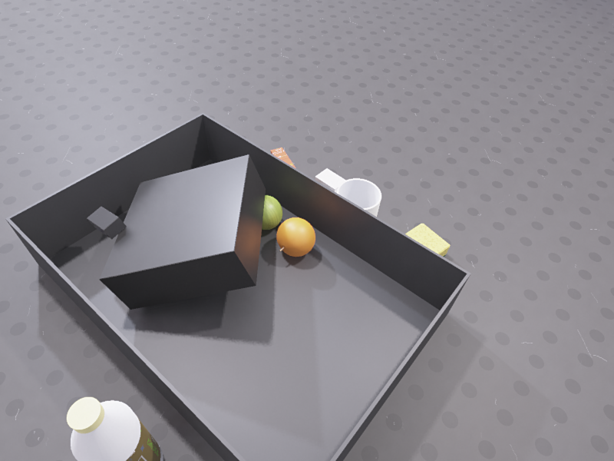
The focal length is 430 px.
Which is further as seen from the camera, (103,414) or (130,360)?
(130,360)

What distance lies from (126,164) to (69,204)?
12.0 centimetres

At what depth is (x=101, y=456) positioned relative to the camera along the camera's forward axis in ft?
1.408

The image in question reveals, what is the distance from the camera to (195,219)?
662mm

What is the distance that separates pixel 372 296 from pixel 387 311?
0.037 metres

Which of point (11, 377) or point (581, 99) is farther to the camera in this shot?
point (581, 99)

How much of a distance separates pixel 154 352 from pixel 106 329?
0.280 feet

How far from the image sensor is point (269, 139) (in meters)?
1.022

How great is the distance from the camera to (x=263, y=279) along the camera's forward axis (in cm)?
75.5

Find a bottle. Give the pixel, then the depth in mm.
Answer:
(110,432), 428 mm

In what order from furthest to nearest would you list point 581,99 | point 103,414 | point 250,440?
point 581,99 → point 250,440 → point 103,414

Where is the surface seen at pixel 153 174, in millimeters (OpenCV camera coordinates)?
(-306, -111, 854)

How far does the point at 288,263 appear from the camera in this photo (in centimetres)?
78.0

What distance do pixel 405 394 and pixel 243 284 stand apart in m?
0.291

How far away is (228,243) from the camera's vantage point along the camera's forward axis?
0.601 metres

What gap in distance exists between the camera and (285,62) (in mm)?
1266

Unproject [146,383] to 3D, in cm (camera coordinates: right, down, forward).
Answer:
(-23.7, 22.4, 62.9)

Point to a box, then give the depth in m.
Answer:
(107, 222), 0.686 m

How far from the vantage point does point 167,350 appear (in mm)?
660
